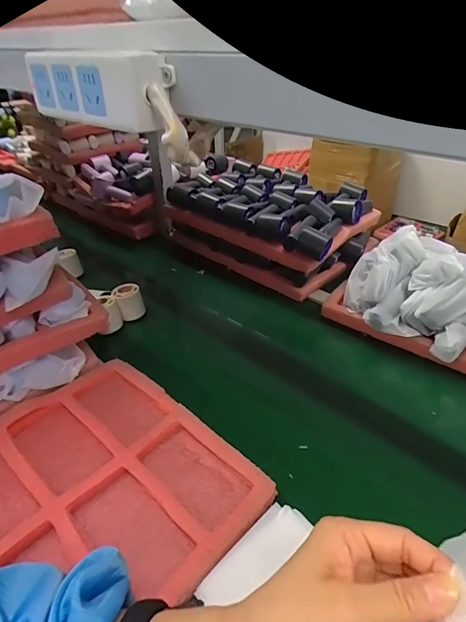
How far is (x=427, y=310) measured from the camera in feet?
2.12

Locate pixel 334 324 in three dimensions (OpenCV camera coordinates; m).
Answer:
(0.207, 0.027, 0.791)

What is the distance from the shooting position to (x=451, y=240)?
2521 mm

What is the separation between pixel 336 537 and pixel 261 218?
68.2 centimetres

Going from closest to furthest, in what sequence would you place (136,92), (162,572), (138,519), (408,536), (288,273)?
(408,536) < (136,92) < (162,572) < (138,519) < (288,273)

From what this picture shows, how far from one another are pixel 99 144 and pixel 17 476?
1163 mm

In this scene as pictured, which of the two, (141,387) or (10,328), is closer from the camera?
(10,328)

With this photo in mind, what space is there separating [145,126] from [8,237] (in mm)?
285

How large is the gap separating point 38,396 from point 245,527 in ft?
1.14

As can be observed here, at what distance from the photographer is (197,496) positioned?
0.45 metres

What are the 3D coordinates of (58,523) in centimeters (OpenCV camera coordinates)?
(-19.0, 23.1, 42.2)

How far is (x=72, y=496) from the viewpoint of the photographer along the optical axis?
1.440 feet

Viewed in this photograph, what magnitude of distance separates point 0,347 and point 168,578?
1.178ft

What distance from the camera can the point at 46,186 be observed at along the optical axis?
4.863ft

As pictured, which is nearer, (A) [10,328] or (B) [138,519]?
(B) [138,519]

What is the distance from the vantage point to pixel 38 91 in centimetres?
36.7

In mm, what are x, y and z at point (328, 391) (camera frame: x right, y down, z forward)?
(185, 156, 752)

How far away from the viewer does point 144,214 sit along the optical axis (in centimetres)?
110.1

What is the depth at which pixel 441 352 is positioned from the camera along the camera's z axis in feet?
2.00

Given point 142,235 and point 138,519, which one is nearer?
point 138,519

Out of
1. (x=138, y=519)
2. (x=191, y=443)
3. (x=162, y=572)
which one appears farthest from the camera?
(x=191, y=443)

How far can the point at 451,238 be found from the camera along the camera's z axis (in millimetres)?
2532

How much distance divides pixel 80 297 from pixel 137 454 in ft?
0.88
